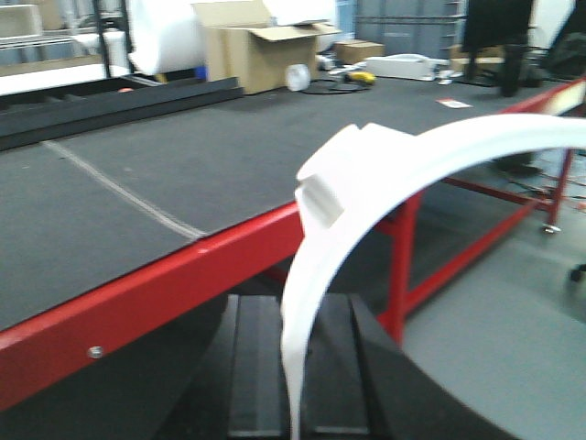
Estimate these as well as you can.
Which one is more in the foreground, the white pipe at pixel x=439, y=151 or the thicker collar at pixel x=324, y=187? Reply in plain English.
From the camera's viewpoint, the closer of the white pipe at pixel x=439, y=151 and the thicker collar at pixel x=324, y=187 is the white pipe.
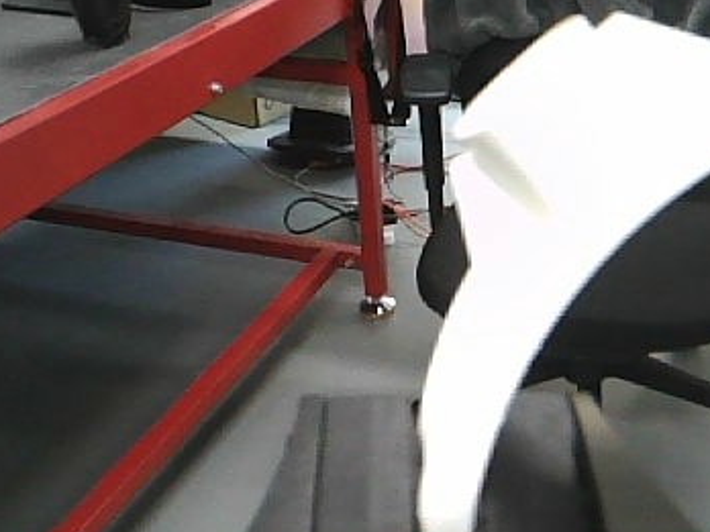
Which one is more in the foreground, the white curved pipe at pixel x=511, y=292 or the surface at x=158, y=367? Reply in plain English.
From the camera's viewpoint, the closer of the white curved pipe at pixel x=511, y=292 and the surface at x=158, y=367 is the white curved pipe at pixel x=511, y=292.
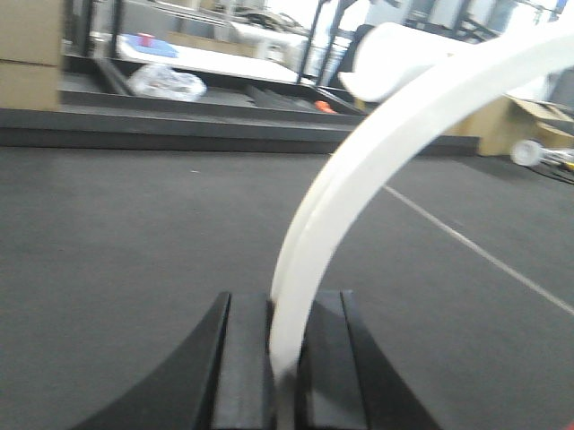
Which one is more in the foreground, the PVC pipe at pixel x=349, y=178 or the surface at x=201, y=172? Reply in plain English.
From the camera's viewpoint, the closer of the PVC pipe at pixel x=349, y=178 and the surface at x=201, y=172 is the PVC pipe at pixel x=349, y=178.
